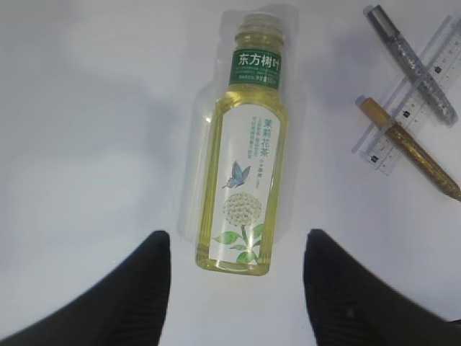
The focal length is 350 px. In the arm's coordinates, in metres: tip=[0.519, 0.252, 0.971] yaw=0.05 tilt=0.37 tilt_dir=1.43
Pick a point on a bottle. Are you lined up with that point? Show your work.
Bottle: pixel (245, 158)
Spot straight below the gripper: (221, 203)
Gap right in the picture ≈ 0.018 m
Gap up in the picture ≈ 0.033 m
Picture right, in the arm's axes = (cos(yaw), sin(yaw)) = (cos(0.05), sin(0.05)) = (0.999, 0.050)
Picture up, in the arm's axes = (-sin(yaw), cos(yaw)) = (-0.050, 0.999)
Move = gap right * picture right + gap up * picture up = 0.018 * (0.999, 0.050) + 0.033 * (-0.050, 0.999) = (0.016, 0.034) m
Goal = tip + move = (0.519, 0.252) + (0.016, 0.034) = (0.535, 0.286) m
Distance to move = sqrt(0.016^2 + 0.034^2) = 0.038 m
Lined up (within 0.02 m)? 0.038 >= 0.02, so no
